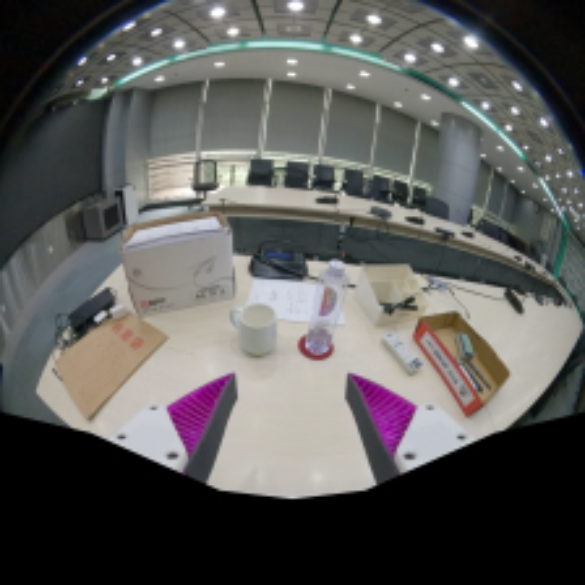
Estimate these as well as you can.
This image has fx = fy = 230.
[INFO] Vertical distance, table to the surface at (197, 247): 18.8 centimetres
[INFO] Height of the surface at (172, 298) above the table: 4.8 centimetres
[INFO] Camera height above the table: 43.0 centimetres
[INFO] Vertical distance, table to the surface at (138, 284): 11.4 centimetres
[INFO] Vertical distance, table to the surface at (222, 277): 8.5 centimetres
